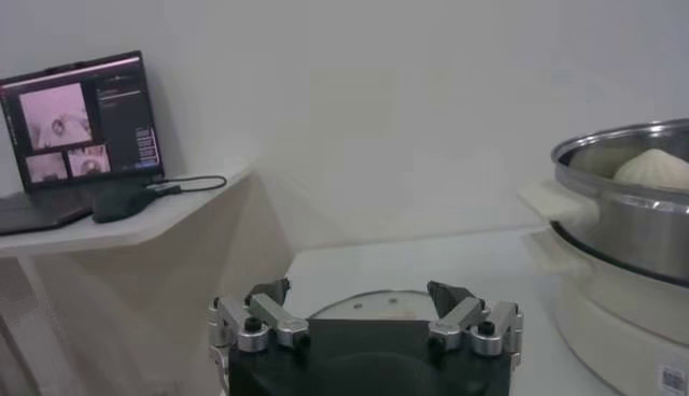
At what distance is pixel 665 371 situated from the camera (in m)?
0.289

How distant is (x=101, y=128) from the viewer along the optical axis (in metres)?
0.713

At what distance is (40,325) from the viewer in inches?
36.51

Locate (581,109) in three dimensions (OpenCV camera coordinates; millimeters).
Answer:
(415, -159, 618)

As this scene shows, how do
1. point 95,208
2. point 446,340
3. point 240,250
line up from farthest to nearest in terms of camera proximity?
point 240,250 → point 95,208 → point 446,340

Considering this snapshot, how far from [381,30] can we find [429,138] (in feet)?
0.692

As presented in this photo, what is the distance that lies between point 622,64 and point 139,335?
47.85 inches

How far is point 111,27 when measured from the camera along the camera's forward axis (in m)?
0.694

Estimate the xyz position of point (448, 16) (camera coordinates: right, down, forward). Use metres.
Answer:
(0.176, -0.314, 0.605)

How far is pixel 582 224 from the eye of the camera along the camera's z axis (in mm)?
311

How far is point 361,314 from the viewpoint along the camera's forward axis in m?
0.496

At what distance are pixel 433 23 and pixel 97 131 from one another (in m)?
0.688

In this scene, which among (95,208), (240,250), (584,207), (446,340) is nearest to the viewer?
(446,340)

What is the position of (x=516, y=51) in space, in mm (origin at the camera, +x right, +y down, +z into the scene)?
(293, -256, 607)

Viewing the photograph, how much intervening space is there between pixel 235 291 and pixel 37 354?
60.1cm

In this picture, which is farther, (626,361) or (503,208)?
(503,208)

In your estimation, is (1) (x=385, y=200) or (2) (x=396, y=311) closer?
(2) (x=396, y=311)

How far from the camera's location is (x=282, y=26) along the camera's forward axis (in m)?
0.648

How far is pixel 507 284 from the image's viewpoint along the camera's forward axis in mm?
530

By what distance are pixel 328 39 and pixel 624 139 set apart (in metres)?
0.481

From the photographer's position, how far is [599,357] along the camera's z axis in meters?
0.346

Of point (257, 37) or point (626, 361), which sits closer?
point (626, 361)

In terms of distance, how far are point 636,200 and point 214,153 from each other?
2.275 feet
